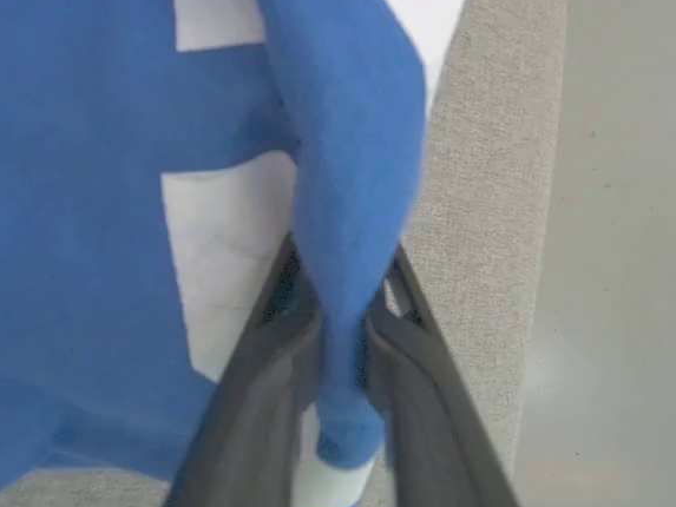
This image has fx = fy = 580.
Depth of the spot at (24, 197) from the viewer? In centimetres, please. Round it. Approx. 11 cm
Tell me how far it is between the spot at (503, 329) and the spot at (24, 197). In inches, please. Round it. Approx. 7 in
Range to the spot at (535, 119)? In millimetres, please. Approx. 248 mm
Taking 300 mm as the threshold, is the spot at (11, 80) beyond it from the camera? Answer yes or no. No
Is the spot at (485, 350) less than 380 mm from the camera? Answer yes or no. Yes
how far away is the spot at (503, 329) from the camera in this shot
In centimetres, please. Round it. Approx. 24 cm
